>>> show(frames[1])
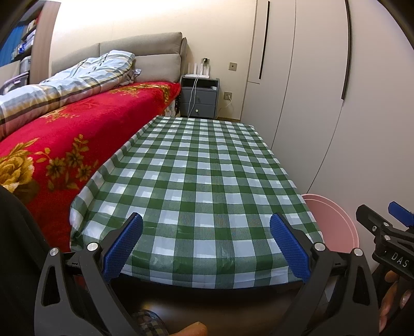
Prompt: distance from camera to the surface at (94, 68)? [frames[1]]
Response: 82.6 cm

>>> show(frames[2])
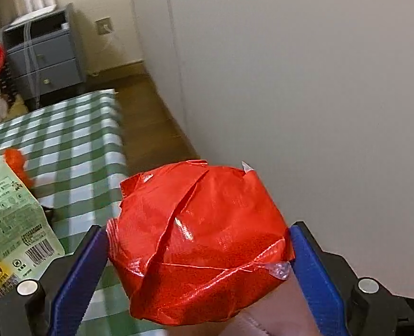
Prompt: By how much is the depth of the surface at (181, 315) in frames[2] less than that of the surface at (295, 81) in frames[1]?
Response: 53.4 cm

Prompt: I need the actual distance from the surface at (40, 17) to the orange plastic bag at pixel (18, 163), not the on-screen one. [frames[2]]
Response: 109.5 cm

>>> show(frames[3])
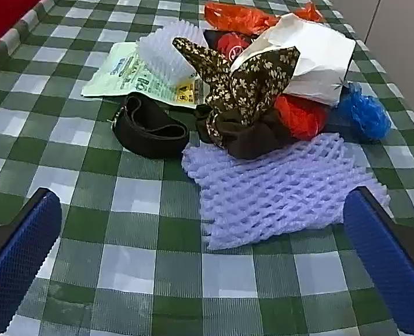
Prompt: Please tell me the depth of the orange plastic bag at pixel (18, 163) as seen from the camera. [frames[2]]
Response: 33.1 cm

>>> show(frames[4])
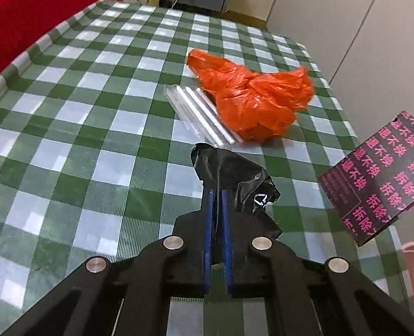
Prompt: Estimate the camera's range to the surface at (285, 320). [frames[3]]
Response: 19.3 cm

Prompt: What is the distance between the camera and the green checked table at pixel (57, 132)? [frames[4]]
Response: 20.0 cm

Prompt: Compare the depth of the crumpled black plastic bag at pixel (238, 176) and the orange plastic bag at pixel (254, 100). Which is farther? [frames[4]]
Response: The orange plastic bag

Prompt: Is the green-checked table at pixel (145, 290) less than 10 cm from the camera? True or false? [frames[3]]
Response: False

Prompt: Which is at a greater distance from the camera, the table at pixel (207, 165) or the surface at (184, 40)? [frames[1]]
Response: The surface at (184, 40)

